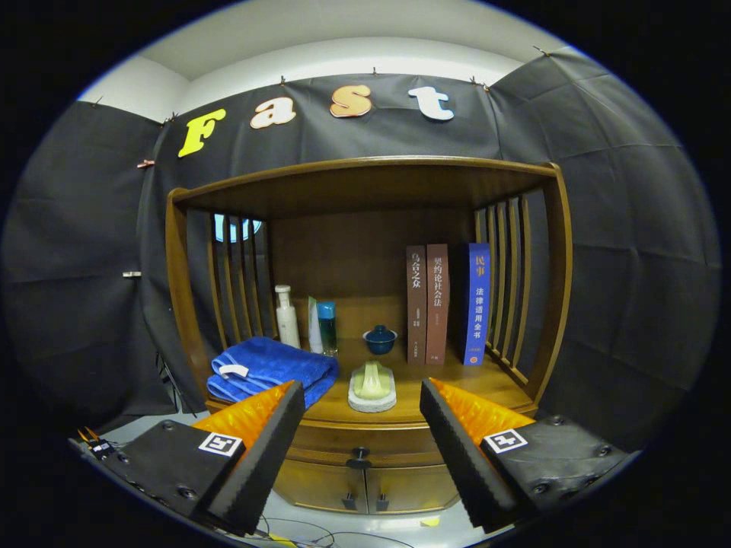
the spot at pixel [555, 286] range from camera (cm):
24.7
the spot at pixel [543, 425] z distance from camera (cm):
5.7
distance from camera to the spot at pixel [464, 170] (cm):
25.7
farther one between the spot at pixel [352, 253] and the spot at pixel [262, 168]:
spot at pixel [262, 168]
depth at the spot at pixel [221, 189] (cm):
27.4
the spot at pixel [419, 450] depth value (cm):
27.1
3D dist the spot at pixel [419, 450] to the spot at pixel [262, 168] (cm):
120.9
